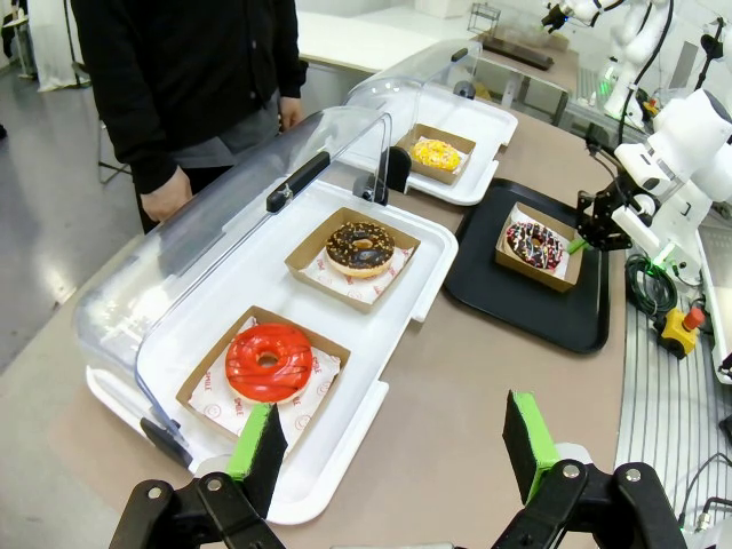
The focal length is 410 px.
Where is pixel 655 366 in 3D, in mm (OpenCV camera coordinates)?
(585, 173, 681)

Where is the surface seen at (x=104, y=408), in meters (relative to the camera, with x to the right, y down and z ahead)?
(-0.295, 0.145, 0.388)

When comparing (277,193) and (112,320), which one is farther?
(277,193)

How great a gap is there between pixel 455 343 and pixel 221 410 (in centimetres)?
28.7

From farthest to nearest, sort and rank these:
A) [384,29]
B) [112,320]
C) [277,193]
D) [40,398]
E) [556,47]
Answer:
[556,47] > [384,29] > [40,398] > [277,193] > [112,320]

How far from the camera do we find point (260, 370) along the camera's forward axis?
16.14 inches

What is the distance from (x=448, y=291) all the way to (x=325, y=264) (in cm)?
17.0

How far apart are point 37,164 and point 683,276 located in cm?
329.9

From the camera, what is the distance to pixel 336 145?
0.416m

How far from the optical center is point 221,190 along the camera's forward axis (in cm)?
35.9

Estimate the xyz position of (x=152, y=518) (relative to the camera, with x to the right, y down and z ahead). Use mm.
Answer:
(-49, 55, 76)

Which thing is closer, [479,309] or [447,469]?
[447,469]

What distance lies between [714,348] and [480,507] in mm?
735

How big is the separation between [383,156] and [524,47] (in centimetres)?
175.4

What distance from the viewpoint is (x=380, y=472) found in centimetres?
38.5

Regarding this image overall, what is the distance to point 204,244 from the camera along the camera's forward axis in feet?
1.008

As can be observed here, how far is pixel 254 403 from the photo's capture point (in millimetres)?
410

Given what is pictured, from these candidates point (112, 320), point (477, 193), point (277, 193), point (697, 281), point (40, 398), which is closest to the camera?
point (112, 320)

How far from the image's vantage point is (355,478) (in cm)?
37.9

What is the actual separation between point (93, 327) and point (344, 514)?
0.280 m

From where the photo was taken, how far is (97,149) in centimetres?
216.2

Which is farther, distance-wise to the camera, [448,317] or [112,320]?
[448,317]

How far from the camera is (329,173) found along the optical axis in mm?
678
